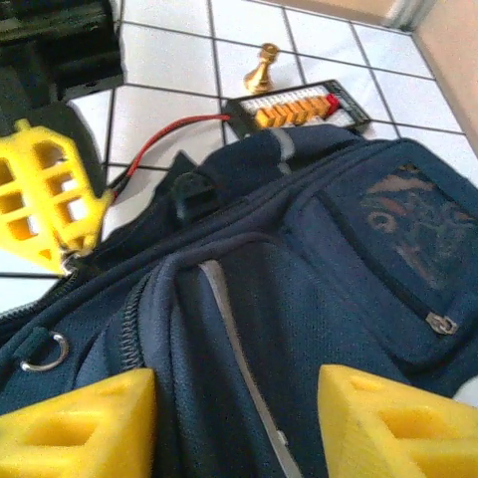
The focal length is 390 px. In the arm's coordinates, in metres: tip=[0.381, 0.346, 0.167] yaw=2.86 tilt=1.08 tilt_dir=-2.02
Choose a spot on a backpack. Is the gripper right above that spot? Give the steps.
Backpack: pixel (314, 246)
Going straight down, the gripper lands at: (154, 456)
Error right in the image ≈ 0.071 m
Error up in the image ≈ 0.100 m
Image right, in the arm's axes = (cos(yaw), sin(yaw)) = (cos(2.86), sin(2.86)) = (-0.961, 0.278)
Image up, in the arm's axes = (-sin(yaw), cos(yaw)) = (-0.278, -0.961)
Move = error right × image right + error up × image up = 0.071 × (-0.961, 0.278) + 0.100 × (-0.278, -0.961) = (-0.096, -0.076) m
New position = tip + move = (0.381, 0.346) + (-0.096, -0.076) = (0.285, 0.270) m
Length of the move = √((-0.096)² + (-0.076)²) = 0.122 m
Lined up (within 0.02 m)? 0.122 ≥ 0.02, so no
